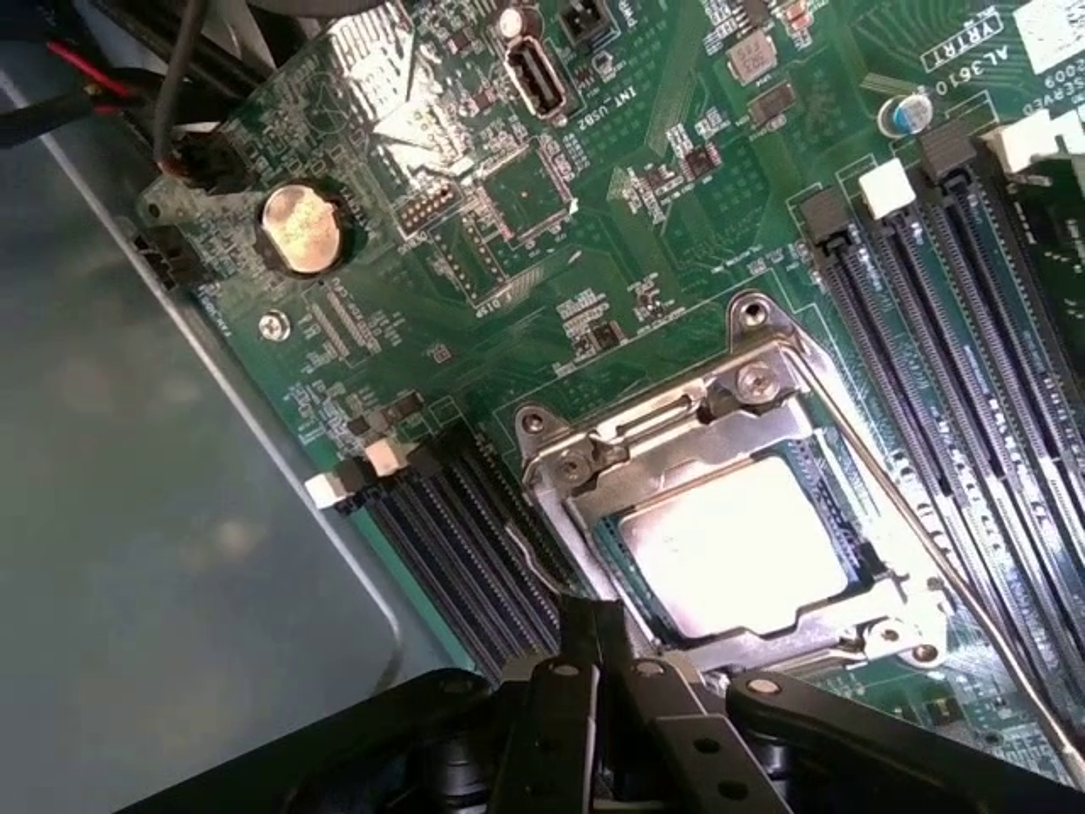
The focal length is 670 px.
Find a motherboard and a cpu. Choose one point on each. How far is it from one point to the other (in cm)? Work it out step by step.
Motherboard: pixel (594, 312), depth ≈ 15.0 cm
Cpu: pixel (734, 538), depth ≈ 15.4 cm
Offset in the image plane ≈ 6.1 cm
Depth offset = 15.4 − 15.0 = 0.4 cm
Distance = √(offset in the image plane² + depth offset²) = √(6.1² + 0.4²) = 6.1 cm
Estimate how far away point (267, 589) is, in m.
0.16
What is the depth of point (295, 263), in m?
0.16
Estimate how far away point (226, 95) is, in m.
0.15
